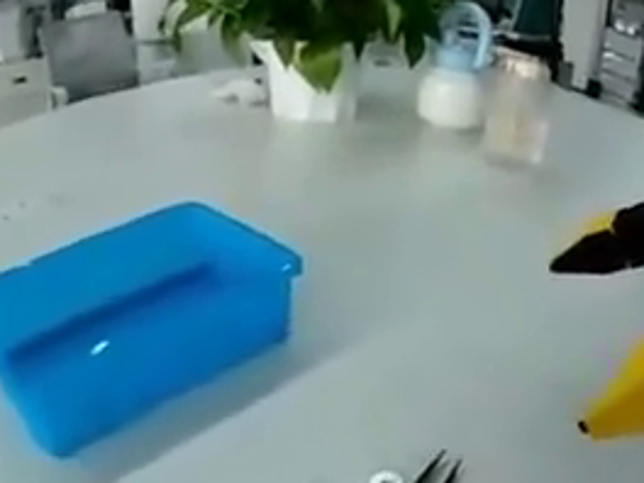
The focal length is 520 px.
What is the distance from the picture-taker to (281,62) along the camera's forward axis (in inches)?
26.34

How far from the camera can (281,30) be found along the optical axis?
0.655m

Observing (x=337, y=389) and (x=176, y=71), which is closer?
(x=337, y=389)

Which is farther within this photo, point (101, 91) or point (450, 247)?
point (101, 91)

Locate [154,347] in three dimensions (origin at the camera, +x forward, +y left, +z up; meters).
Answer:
(0.231, 0.079, -0.048)

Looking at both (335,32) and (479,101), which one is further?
(479,101)

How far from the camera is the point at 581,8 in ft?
16.509

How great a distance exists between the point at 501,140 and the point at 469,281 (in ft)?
1.039

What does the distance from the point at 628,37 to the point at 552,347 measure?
6.160 metres

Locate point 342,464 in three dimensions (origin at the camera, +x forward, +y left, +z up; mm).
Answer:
(223, -11, -103)

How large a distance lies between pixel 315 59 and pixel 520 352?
19.22 inches

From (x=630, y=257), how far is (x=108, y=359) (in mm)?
257

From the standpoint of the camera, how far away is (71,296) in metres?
0.298

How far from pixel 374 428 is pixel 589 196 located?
1.609 ft

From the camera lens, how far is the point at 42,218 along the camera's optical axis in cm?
47.0

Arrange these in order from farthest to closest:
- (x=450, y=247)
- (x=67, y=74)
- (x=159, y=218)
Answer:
(x=67, y=74) → (x=450, y=247) → (x=159, y=218)

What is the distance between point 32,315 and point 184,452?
0.461 ft

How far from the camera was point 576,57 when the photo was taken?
523.4 centimetres

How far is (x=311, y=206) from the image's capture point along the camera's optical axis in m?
0.483

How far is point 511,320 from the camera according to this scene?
337 millimetres

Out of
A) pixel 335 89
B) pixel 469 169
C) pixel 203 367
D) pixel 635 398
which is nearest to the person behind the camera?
pixel 635 398

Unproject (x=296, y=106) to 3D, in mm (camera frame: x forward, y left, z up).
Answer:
(769, 34, 208)

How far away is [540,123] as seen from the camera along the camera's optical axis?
0.593 m
